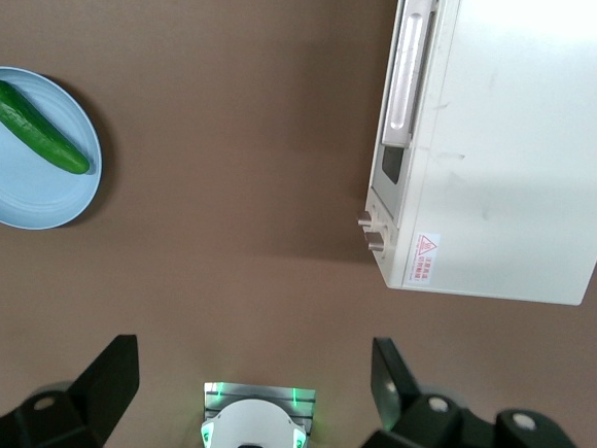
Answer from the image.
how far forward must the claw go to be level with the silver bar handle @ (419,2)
Roughly 208 mm
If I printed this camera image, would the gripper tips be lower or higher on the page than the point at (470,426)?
Higher
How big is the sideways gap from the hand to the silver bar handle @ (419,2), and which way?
Right 121 mm
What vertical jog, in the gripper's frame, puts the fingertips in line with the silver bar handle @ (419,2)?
Up 198 mm
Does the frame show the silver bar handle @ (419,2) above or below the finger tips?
Above
